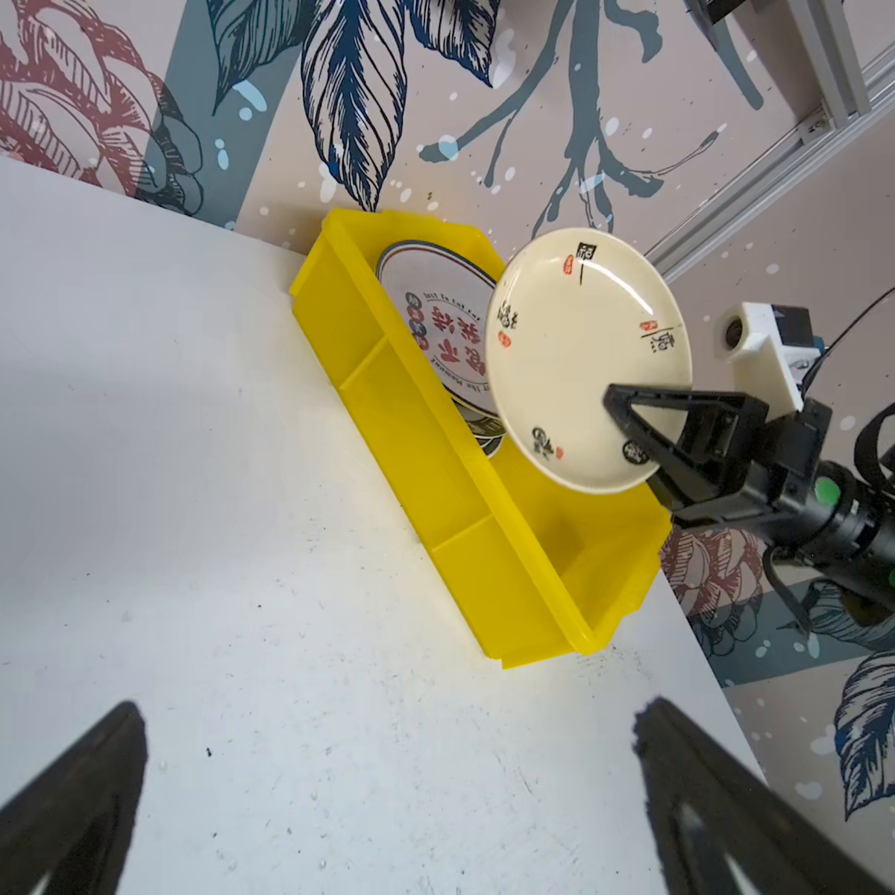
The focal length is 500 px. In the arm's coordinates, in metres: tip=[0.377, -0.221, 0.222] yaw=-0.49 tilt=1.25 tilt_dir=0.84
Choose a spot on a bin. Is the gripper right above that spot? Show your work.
Bin: at (451, 479)
Where the gripper would land: (108, 825)
Offset right in the picture ≈ 0.160 m
Offset up in the picture ≈ 0.199 m
Picture right, in the arm's axes = (cos(yaw), sin(yaw)) = (cos(-0.49), sin(-0.49)) = (0.882, -0.471)
Picture up, in the arm's axes = (-sin(yaw), cos(yaw)) = (0.471, 0.882)
Move = offset right × picture right + offset up × picture up = 0.160 × (0.882, -0.471) + 0.199 × (0.471, 0.882) = (0.235, 0.100) m
Target = tip + move = (0.377, -0.221) + (0.235, 0.100) = (0.612, -0.121) m
Distance to move = √(0.235² + 0.100²) = 0.255 m
Lined up (within 0.02 m)? 0.255 ≥ 0.02, so no
